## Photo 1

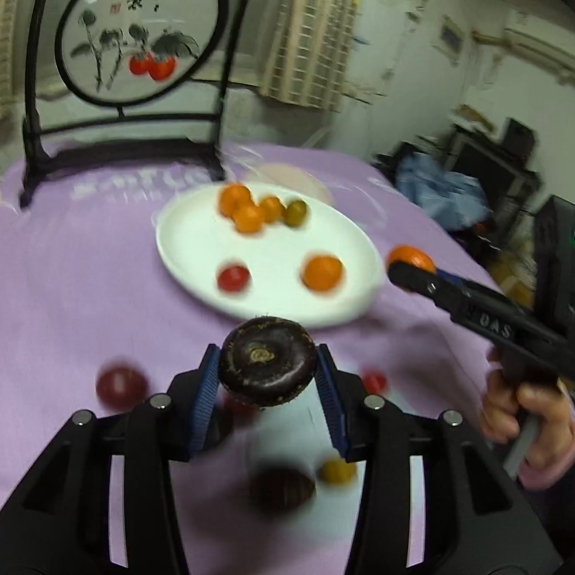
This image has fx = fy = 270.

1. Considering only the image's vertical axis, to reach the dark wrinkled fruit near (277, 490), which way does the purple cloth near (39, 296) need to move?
down
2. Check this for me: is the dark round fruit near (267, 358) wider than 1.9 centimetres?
yep
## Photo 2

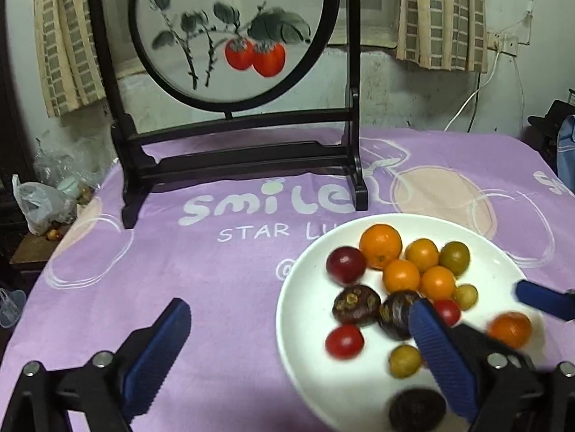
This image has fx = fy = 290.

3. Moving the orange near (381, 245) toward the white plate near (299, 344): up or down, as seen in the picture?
down
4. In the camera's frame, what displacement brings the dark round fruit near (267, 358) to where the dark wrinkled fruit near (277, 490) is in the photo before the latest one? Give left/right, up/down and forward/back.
0.6 centimetres right, 9.2 centimetres down, 1.9 centimetres forward
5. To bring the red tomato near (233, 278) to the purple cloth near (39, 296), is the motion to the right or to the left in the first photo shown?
left
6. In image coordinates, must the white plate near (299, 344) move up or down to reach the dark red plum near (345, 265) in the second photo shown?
up
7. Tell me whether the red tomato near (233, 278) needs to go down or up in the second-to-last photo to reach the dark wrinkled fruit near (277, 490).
down
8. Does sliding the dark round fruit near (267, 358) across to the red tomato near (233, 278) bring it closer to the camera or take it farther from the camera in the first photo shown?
farther
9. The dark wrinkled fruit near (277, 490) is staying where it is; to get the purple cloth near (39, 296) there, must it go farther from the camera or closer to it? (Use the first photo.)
closer
